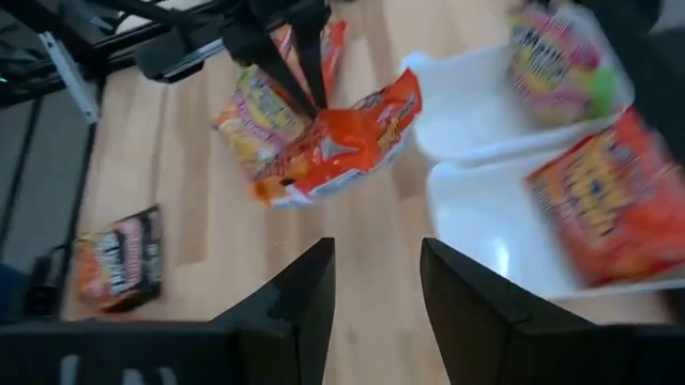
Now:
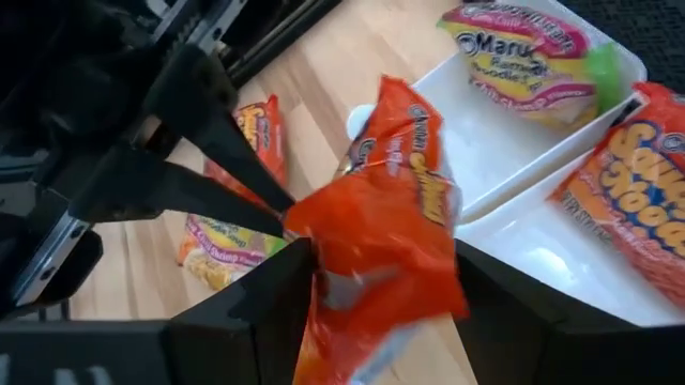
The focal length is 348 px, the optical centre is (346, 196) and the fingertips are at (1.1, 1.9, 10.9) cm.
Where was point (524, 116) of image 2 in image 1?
[536, 106]
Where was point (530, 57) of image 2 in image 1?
[558, 61]
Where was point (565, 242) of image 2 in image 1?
[523, 212]
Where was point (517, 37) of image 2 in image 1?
[555, 43]
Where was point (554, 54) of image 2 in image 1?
[576, 64]
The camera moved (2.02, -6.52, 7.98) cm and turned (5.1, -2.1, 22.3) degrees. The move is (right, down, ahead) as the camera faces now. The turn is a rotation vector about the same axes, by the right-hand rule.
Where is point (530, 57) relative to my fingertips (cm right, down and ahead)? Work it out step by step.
In image 1: (558, 61)
Lens distortion: small
Without the rotation = (558, 61) rotated by (-5.1, 2.1, -22.3) degrees = (506, 22)
Disparity in y = 22 − 57 = -35 px
Pixels from centre = 22 − 196 = -174 px
Depth = (focal length × move down − pixels from centre × move ahead) / disparity = (348 × (-6.52) − (-174) × 7.98) / (-35) = (-2268.96 − (-1388.52)) / (-35) = -880.44 / (-35) = 25.2 cm
Right of the camera ≈ 13.5 cm
Down from the camera ≈ -10.2 cm
From the fingertips = (right, down, depth) − fingertips = (13.5, -10.2, 25.2) − (1.1, 1.9, 10.9) = (12.4, -12.1, 14.3) cm
Would closing now pinch that exact spot? no
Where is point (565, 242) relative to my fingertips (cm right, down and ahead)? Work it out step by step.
In image 1: (523, 212)
Lens distortion: small
Without the rotation = (523, 212) rotated by (-5.1, 2.1, -22.3) degrees = (538, 171)
Disparity in y = 171 − 242 = -71 px
Pixels from centre = 171 − 196 = -25 px
Depth = (focal length × move down − pixels from centre × move ahead) / disparity = (348 × (-6.52) − (-25) × 7.98) / (-71) = (-2268.96 − (-199.5)) / (-71) = -2069.46 / (-71) = 29.1 cm
Right of the camera ≈ 18.5 cm
Down from the camera ≈ 3.9 cm
From the fingertips = (right, down, depth) − fingertips = (18.5, 3.9, 29.1) − (1.1, 1.9, 10.9) = (17.4, 2.0, 18.2) cm
Would closing now pinch that exact spot? no
